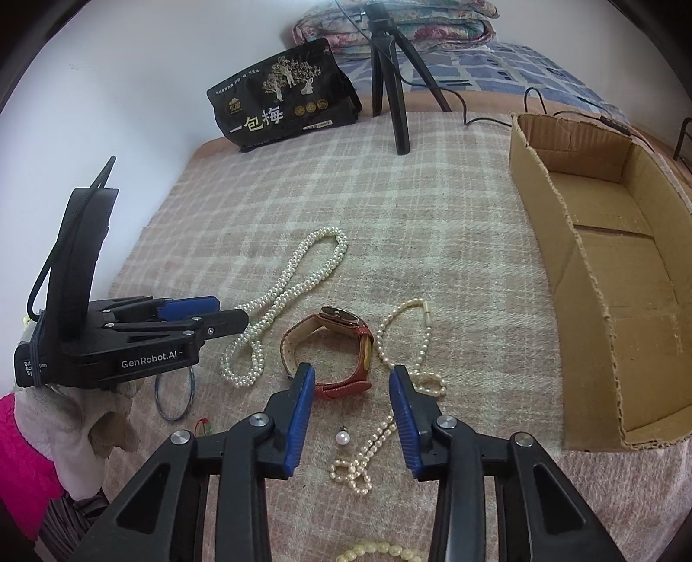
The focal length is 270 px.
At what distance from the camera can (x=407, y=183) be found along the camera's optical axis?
0.23 metres

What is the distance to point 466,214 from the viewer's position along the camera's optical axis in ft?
0.65

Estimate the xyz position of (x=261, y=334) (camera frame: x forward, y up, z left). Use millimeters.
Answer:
(203, -27, 69)

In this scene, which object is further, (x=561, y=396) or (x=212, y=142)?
(x=212, y=142)

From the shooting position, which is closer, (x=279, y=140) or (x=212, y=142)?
(x=279, y=140)

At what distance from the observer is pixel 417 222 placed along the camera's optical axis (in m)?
0.21

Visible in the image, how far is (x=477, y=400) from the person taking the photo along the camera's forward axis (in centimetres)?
13.4

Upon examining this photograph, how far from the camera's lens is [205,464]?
60 mm

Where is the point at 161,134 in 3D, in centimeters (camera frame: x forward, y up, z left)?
(38.9, 36.2, 40.8)

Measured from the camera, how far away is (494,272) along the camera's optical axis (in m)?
0.17

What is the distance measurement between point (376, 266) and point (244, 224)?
0.17m

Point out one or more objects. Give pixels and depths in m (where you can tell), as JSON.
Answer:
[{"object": "plaid blanket", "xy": [389, 194], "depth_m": 0.234}, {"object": "blue bangle", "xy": [174, 396]}, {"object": "cream bead bracelet", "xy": [381, 550]}, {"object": "cardboard box", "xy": [536, 172], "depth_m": 0.129}, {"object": "loose pearl drop", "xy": [342, 437], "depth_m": 0.143}, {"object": "thin pearl strand", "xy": [402, 346]}]

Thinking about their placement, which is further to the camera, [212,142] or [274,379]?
[212,142]

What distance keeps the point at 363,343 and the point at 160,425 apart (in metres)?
0.22

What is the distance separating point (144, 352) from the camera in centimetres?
10.3

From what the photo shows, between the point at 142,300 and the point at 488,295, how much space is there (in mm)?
269

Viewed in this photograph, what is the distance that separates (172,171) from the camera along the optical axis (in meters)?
0.45

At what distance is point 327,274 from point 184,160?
1.779 feet
